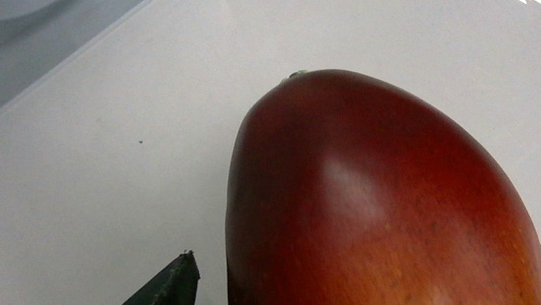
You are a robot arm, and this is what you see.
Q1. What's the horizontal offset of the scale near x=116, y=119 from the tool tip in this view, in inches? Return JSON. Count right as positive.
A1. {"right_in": -3.3}

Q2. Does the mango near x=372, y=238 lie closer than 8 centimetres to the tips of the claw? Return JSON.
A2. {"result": true}

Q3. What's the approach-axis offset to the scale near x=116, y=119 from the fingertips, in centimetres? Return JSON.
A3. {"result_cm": 6.0}

